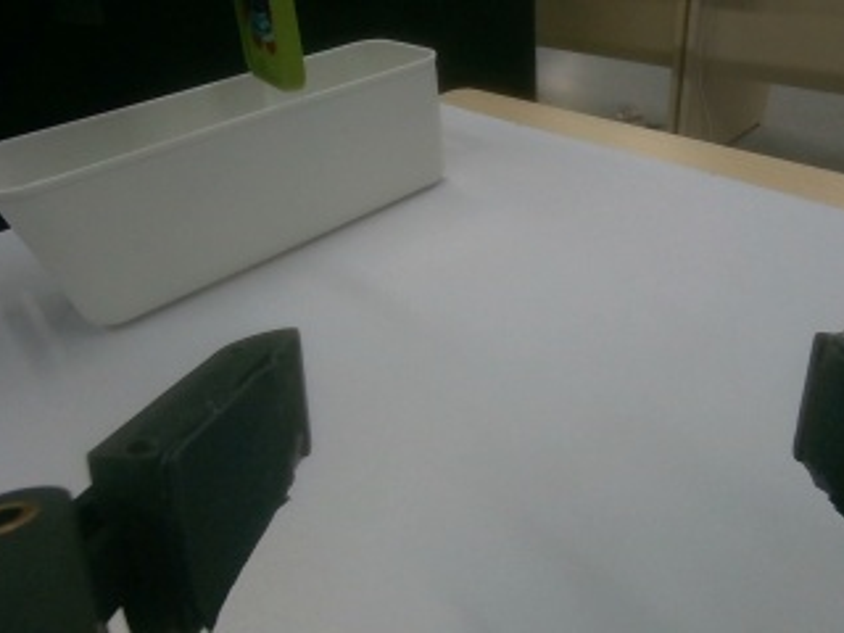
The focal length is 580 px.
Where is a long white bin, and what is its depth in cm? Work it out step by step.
Location: (154, 193)
Edges: (25, 241), (440, 126)
Apparent span = √((440 - 25)² + (241 - 126)²) = 431 px
Physical span ≈ 25.6 cm
Depth = focal length · physical span / apparent span = 580 · 25.6 / 431 = 34.5 cm
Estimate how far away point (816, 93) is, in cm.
227.5
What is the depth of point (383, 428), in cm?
25.9
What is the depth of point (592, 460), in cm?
23.5
